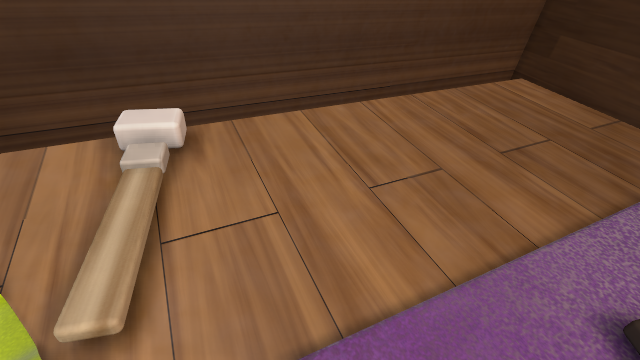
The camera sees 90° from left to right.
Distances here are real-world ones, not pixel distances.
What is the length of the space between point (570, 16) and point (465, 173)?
1.924 meters

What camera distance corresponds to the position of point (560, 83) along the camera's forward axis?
1.856 m

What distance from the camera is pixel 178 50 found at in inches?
46.11

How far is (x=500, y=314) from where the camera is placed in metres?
0.286

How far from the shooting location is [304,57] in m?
1.400

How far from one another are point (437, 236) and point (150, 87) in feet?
3.977

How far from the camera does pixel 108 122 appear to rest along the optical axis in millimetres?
1214

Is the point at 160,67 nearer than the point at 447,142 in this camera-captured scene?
No

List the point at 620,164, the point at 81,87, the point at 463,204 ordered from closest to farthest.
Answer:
the point at 463,204 < the point at 620,164 < the point at 81,87

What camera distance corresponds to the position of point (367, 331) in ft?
0.871

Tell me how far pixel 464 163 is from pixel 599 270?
0.214 m

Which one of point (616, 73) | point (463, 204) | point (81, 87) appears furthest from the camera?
point (616, 73)

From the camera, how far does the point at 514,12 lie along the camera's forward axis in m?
1.778

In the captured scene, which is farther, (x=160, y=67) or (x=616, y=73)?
(x=616, y=73)

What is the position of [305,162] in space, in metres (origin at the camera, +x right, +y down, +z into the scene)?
(-0.021, -0.026, 0.468)

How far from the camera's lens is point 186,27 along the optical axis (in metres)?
1.139

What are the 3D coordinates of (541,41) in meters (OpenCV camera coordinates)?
(1.319, -0.825, 1.898)

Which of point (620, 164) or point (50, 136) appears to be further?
point (50, 136)

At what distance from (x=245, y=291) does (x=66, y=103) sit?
47.92 inches

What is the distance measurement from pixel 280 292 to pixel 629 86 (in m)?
2.109

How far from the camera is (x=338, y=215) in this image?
387mm

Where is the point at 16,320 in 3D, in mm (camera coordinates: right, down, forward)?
(-249, 115, 262)

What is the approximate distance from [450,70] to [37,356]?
79.15 inches
